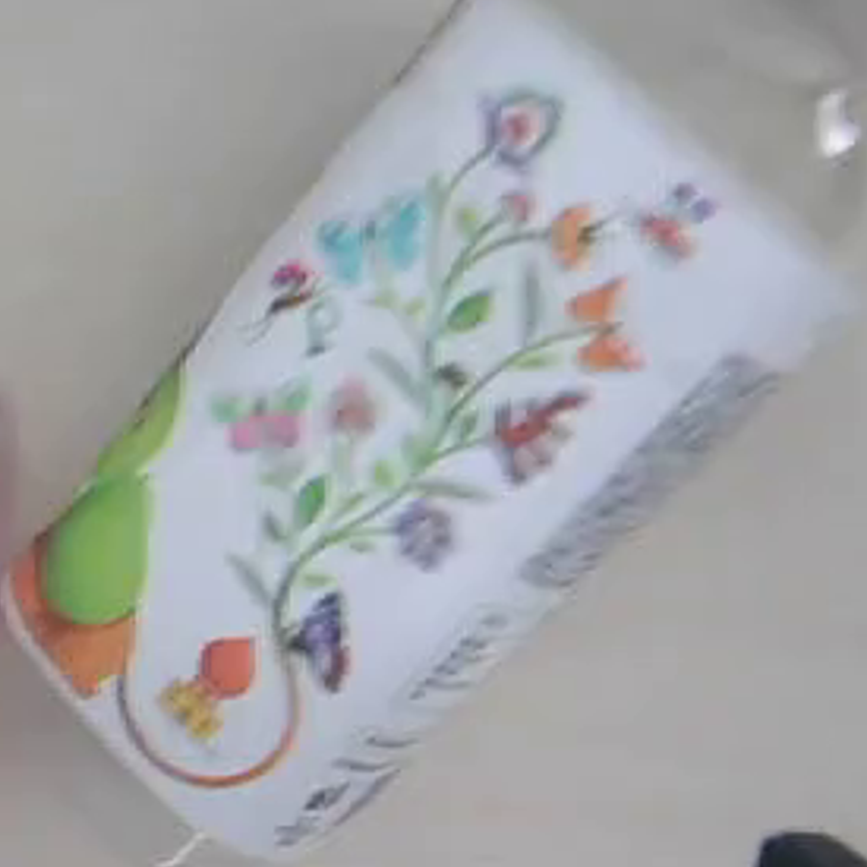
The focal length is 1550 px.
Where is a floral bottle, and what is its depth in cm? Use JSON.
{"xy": [622, 193], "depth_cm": 17.8}
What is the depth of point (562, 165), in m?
0.181
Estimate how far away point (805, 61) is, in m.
0.188
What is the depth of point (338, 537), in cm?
19.7
